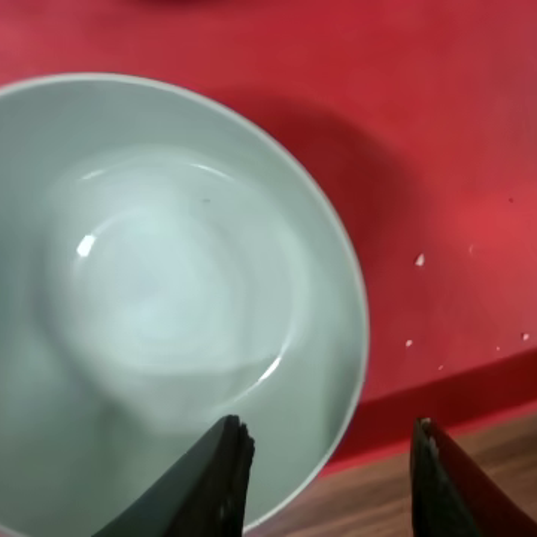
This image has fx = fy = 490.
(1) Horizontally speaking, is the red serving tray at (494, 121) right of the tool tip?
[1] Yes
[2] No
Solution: [1]
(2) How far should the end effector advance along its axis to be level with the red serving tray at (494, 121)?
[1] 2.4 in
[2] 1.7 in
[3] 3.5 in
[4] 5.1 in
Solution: [3]
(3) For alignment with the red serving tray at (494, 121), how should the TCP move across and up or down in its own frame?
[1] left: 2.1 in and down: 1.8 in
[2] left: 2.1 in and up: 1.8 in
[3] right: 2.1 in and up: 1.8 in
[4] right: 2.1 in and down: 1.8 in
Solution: [3]
